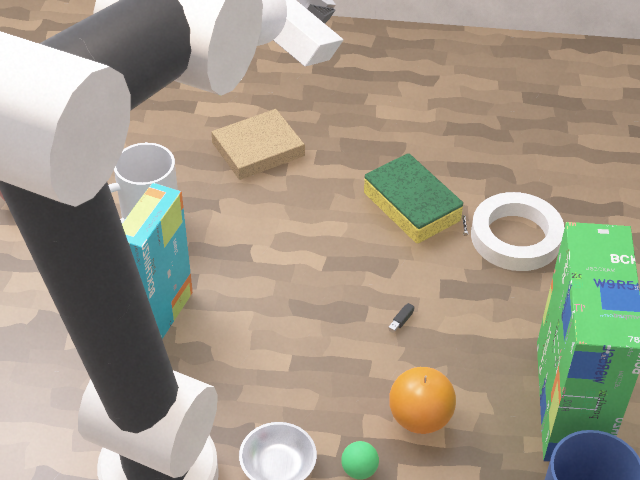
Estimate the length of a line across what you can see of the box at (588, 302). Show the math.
Real size ~ 21.3 cm
Opposite edges: (588, 223), (588, 429)
Size in pixels = 429 - 223 = 206 px
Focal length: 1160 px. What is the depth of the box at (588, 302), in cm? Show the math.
Distance from the camera = focal length * real size / size in pixels = 1160 * 21.3 / 206 = 119.9 cm
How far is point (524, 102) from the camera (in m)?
1.652
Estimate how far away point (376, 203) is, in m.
1.505
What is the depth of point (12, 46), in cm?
74.3
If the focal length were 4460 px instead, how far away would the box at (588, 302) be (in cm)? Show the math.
Distance from the camera = focal length * real size / size in pixels = 4460 * 21.3 / 206 = 461.2 cm
